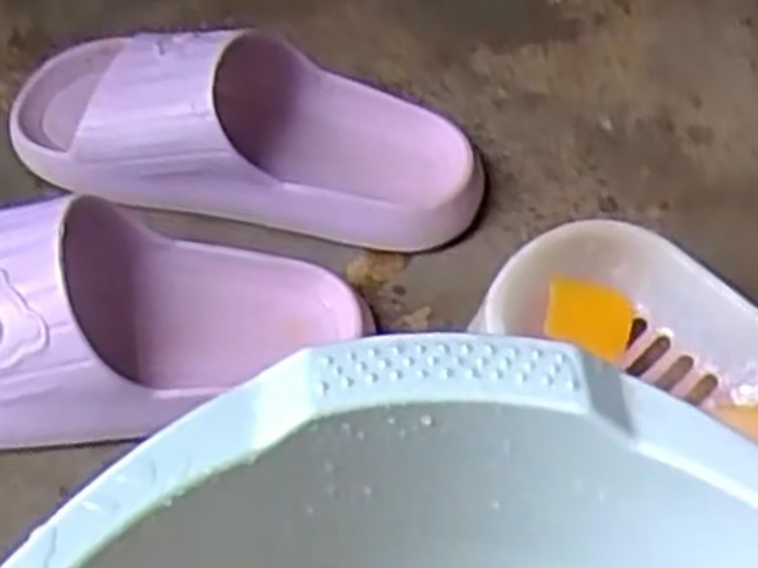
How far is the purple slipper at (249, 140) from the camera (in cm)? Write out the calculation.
Opposite edges: (15, 97), (485, 182)
Real span across the view ≈ 26.0 cm
Span in pixels = sqrt((485 - 15)^2 + (182 - 97)^2) = 478 px
Focal length ≈ 1100 px
Depth = focal length * real span / span in pixels = 1100 * 26.0 / 478 = 59.8 cm
